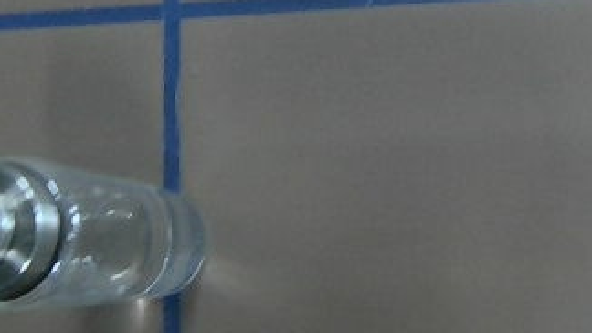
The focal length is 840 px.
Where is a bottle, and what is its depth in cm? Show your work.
Position in the image: (8, 233)
Endpoints: (29, 158), (29, 308)
Size in pixels = 308 - 158 = 150 px
Real size ≈ 5.7 cm
Distance = focal length * real size / size in pixels = 840 * 5.7 / 150 = 31.9 cm
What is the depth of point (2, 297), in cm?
30.9
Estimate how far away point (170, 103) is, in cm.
47.6
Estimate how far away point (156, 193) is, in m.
0.43
